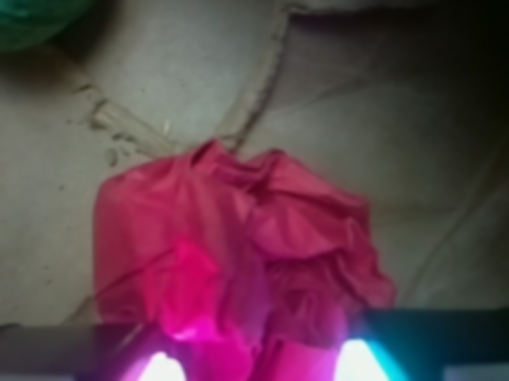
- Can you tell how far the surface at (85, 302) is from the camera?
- 8.9 cm
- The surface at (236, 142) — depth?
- 8.9 cm
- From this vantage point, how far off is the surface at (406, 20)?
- 8.7 cm
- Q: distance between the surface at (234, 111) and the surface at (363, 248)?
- 4.0 cm
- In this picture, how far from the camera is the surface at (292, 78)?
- 8.7 cm
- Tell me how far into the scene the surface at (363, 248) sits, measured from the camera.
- 8.8 cm
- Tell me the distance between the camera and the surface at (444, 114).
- 9.0 cm
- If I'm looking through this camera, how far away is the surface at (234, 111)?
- 9.0 cm
